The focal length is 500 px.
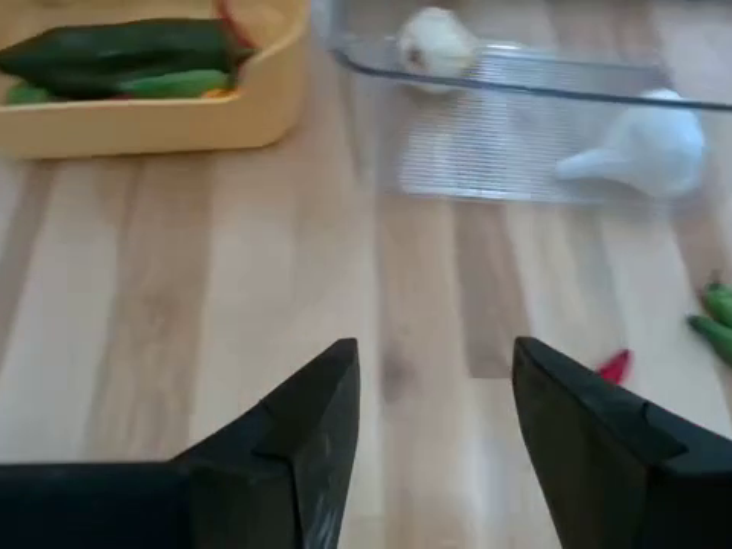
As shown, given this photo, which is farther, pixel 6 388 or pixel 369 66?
pixel 369 66

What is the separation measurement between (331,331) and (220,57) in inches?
6.65

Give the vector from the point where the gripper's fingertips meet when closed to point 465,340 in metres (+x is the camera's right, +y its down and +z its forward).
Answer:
(0.035, 0.014, 0.141)

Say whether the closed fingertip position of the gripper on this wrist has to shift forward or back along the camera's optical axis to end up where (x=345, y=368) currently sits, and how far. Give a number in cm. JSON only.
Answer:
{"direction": "back", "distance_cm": 2.0}

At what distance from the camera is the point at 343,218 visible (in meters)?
0.28

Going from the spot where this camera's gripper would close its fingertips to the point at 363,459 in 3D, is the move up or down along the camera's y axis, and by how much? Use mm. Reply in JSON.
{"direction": "down", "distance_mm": 65}

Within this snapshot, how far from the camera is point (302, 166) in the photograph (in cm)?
29.1

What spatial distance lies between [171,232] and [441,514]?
19.6cm

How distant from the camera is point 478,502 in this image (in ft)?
0.71

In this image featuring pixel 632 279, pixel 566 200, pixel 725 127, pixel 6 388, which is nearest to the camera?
pixel 6 388

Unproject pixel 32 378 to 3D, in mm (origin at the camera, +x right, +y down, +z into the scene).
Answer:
(-155, 49, 236)

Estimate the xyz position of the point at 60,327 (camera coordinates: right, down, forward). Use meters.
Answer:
(-0.149, 0.026, 0.247)

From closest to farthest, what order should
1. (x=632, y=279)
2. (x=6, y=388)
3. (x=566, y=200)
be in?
(x=6, y=388), (x=632, y=279), (x=566, y=200)

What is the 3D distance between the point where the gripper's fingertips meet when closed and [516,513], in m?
0.15

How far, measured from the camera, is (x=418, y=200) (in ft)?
0.93

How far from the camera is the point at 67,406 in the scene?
0.23 m

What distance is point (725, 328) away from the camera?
0.25 m

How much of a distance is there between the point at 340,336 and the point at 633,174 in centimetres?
18.4

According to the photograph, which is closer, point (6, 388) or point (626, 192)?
point (6, 388)

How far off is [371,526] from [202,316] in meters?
0.13

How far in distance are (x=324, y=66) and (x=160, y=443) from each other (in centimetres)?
24.2

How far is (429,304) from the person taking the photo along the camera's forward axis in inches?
10.11

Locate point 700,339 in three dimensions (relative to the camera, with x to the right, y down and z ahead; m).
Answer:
(0.177, 0.034, 0.252)

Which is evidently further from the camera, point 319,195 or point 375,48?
point 375,48

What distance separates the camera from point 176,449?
22.5 cm

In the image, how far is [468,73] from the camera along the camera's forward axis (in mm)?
325

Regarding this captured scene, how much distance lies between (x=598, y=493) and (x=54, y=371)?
0.812 feet
